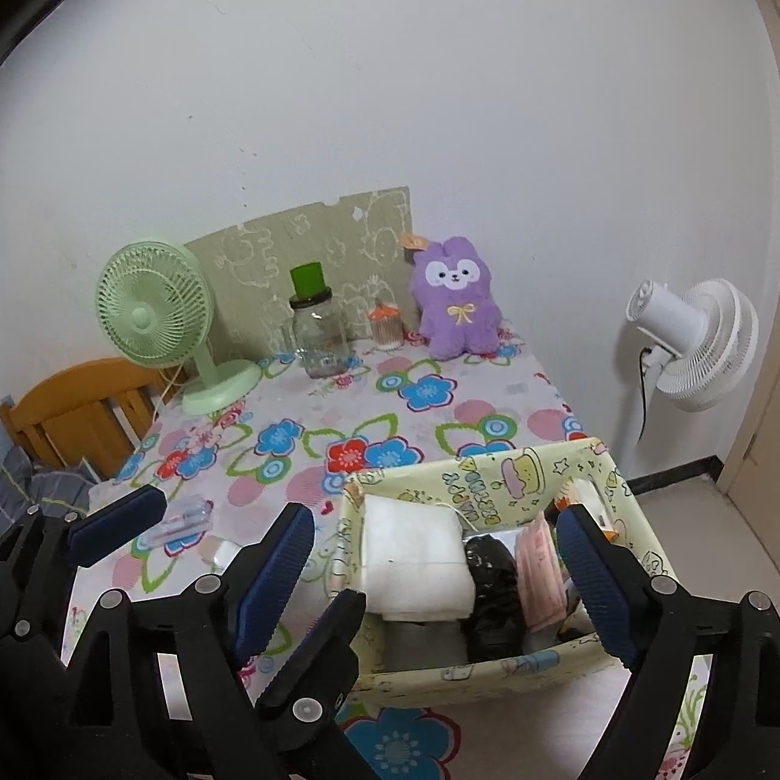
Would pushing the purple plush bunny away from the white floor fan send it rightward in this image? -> No.
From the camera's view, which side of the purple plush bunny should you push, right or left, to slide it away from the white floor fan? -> Right.
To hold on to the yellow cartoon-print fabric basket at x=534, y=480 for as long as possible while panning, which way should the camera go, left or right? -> Right.
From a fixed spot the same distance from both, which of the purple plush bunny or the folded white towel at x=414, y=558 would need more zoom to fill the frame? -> The folded white towel.
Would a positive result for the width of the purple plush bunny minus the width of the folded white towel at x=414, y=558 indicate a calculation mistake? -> No.
